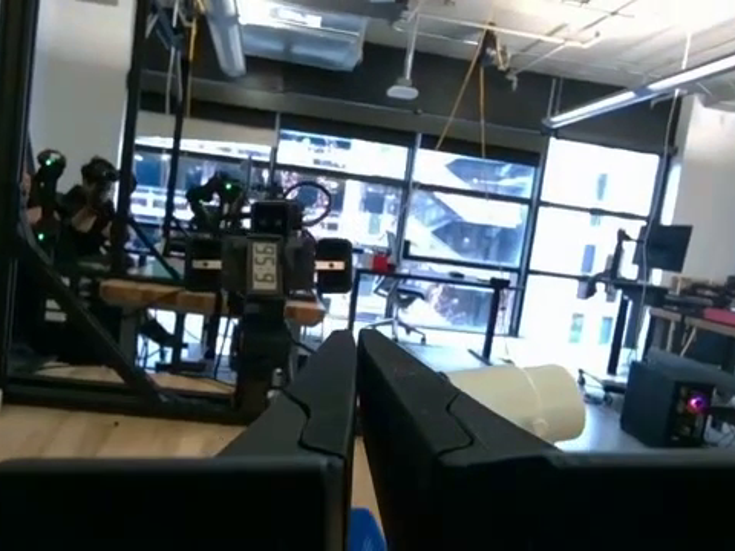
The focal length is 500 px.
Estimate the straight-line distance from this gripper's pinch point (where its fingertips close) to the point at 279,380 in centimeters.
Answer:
62.5

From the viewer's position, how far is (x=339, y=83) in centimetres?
426.3

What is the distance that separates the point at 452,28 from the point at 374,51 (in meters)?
0.71

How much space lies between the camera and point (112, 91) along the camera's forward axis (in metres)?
3.37

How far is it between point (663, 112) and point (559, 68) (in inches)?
43.66

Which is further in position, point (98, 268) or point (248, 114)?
point (248, 114)

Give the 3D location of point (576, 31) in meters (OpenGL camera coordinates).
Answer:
(1.498, 1.766, -3.738)

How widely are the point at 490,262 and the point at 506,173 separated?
2.646 ft

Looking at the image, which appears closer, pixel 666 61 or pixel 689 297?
pixel 689 297

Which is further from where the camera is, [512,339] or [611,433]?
[512,339]

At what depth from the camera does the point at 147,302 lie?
1.58 meters

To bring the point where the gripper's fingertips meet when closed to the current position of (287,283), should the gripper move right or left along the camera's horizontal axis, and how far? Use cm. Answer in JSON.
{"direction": "left", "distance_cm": 8.8}

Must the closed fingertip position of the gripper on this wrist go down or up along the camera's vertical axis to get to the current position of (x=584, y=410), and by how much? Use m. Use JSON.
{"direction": "down", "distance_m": 0.138}

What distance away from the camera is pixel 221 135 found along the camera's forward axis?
4189mm

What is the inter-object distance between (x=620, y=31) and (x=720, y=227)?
6.127ft

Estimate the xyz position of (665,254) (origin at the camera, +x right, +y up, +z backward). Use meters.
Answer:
(2.011, 0.142, -3.598)

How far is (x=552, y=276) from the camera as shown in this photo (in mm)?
4751

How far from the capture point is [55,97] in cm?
331.9

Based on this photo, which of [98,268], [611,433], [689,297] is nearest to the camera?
[98,268]

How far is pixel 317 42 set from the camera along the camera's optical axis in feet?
12.51

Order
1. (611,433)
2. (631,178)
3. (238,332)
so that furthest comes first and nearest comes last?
(631,178) > (611,433) > (238,332)

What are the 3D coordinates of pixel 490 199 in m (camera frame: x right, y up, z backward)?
(1.090, 0.682, -4.613)

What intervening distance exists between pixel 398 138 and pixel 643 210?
233.4cm

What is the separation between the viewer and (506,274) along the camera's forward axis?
4.71 m

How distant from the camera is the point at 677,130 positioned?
459.8 centimetres

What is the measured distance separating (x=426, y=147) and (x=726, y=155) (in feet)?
8.03

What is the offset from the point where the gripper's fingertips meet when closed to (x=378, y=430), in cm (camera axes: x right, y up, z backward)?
(0.2, -0.9, 2.3)
